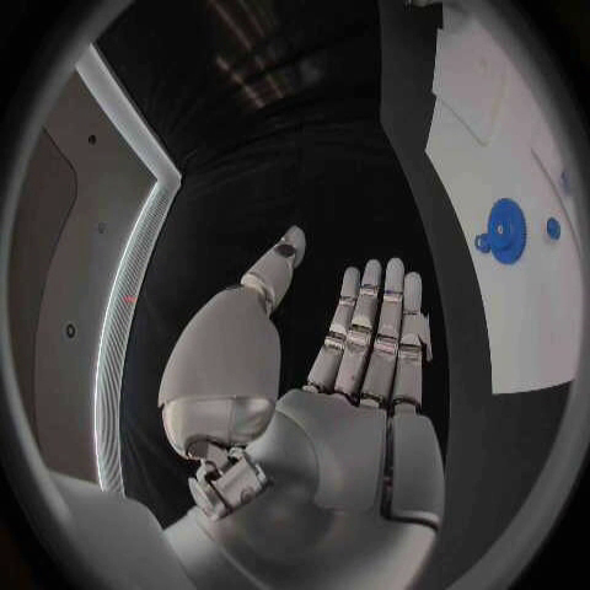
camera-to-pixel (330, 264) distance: 624 mm
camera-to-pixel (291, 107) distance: 912 mm
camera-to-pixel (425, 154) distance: 233 mm
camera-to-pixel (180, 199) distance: 1282 mm
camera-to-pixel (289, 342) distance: 597 mm
